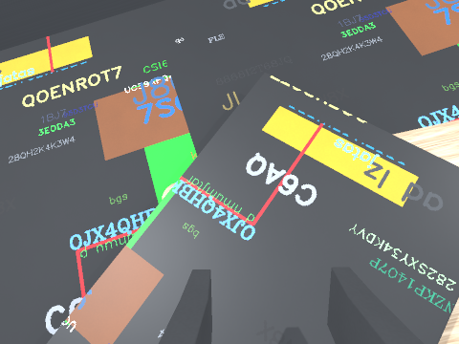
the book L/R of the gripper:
right
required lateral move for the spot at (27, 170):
left
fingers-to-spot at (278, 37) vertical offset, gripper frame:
up 0.097 metres
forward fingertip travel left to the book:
0.066 metres
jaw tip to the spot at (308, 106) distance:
0.128 metres
